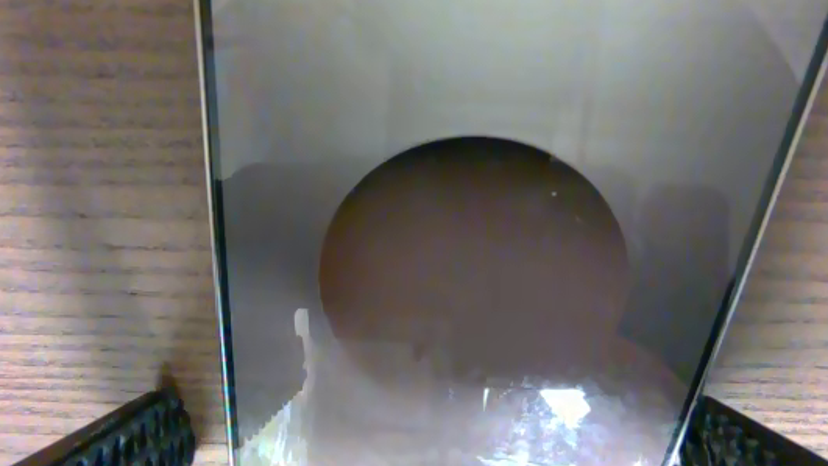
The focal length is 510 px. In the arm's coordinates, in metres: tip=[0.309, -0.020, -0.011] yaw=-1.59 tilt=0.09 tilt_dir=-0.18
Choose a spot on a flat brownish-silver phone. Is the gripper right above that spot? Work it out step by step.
Flat brownish-silver phone: at (468, 197)
Going straight down, the gripper lands at: (435, 423)
Gap right in the picture ~ 0.004 m
Gap up in the picture ~ 0.045 m
Picture right, in the arm's axes = (cos(yaw), sin(yaw)) = (cos(-1.59), sin(-1.59)) = (-0.019, -1.000)
Picture up, in the arm's axes = (-sin(yaw), cos(yaw)) = (1.000, -0.019)
Move = gap right * picture right + gap up * picture up = 0.004 * (-0.019, -1.000) + 0.045 * (1.000, -0.019) = (0.045, -0.005) m
Target = tip + move = (0.309, -0.020) + (0.045, -0.005) = (0.354, -0.025) m
Length of the move = sqrt(0.045**2 + (-0.005)**2) = 0.045 m
Lined up (within 0.02 m)? 0.045 >= 0.02, so no
